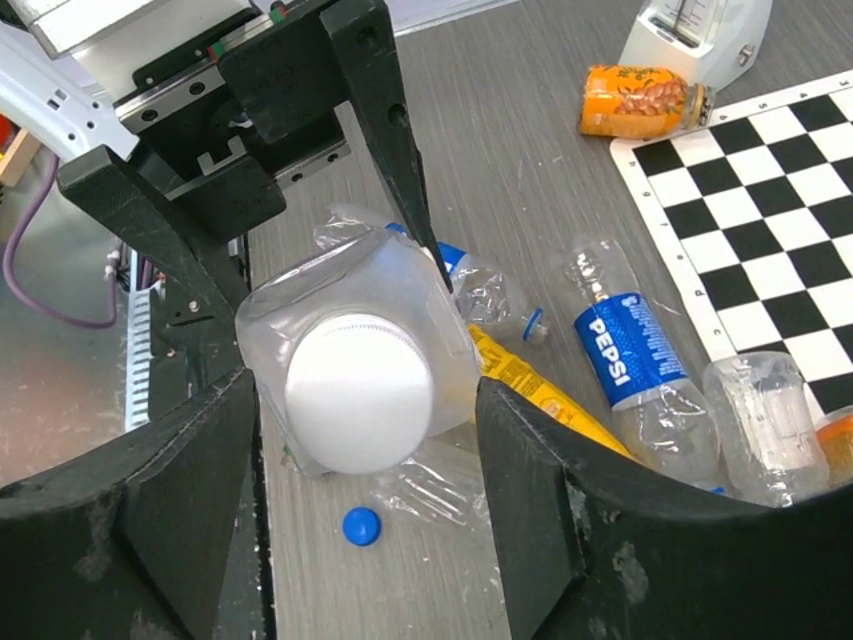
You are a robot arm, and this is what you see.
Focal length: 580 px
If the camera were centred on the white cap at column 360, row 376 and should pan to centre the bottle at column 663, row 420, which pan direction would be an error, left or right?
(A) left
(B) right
A
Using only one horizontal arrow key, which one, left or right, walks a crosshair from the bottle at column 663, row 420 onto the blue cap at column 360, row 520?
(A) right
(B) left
B
